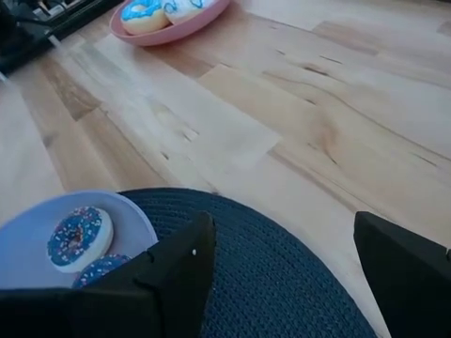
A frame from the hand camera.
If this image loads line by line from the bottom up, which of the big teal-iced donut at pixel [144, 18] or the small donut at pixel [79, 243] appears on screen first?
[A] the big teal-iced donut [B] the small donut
[B]
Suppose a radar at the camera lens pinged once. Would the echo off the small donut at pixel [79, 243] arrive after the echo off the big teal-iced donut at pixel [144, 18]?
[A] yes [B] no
[B]
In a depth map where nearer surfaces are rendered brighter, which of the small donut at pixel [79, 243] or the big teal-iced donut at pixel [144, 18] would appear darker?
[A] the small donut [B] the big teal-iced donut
[B]
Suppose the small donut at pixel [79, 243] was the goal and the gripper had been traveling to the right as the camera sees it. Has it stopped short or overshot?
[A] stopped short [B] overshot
[B]
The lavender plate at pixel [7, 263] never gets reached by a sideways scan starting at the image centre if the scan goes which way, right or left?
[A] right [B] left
[A]
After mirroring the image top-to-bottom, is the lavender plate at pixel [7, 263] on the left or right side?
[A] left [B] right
[A]
